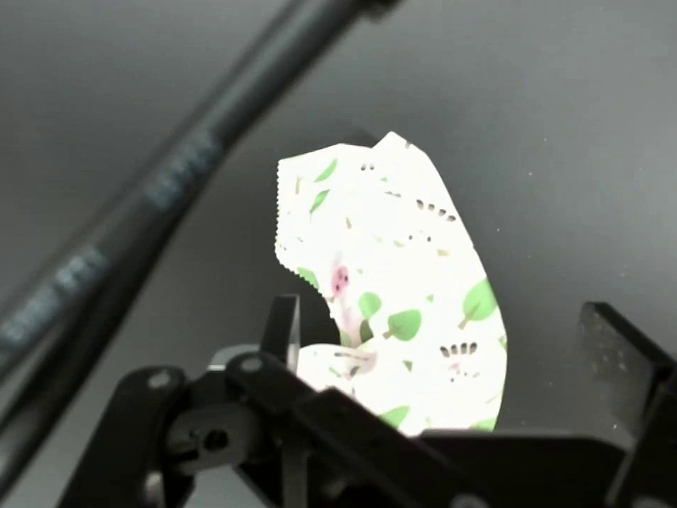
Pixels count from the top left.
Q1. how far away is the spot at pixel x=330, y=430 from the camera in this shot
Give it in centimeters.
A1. 8.7cm

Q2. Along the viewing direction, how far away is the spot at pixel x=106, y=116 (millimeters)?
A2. 259mm

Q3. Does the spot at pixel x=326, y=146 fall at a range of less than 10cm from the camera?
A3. no

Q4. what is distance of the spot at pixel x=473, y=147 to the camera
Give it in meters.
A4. 0.259m

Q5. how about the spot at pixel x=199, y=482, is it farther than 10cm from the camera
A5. yes

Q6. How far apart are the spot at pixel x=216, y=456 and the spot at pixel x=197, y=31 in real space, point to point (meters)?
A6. 0.203m

